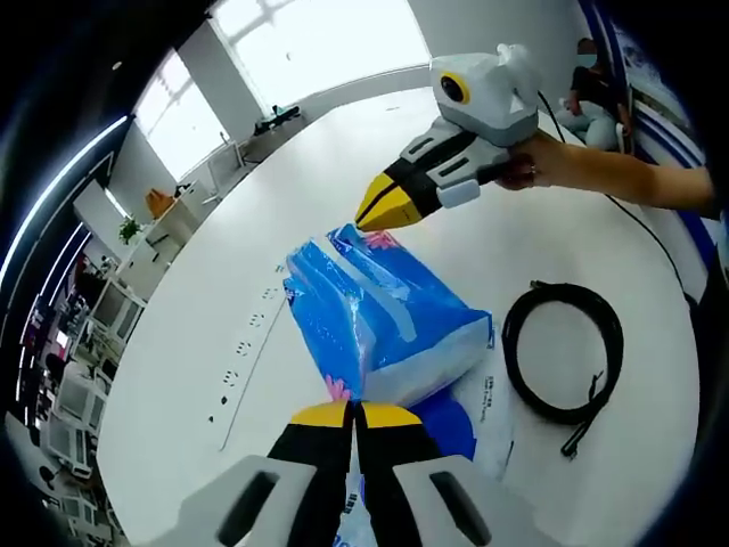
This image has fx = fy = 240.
[request] With x growing to the right, is centre_x minus the white power strip at pixel (248, 342)'s x less than zero? Return JSON.
[reply] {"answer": "no"}
[request] If the hand sits mid-frame, which side of it, left or right, has less room to spare because of the white power strip at pixel (248, 342)? Return JSON.
[reply] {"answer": "left"}
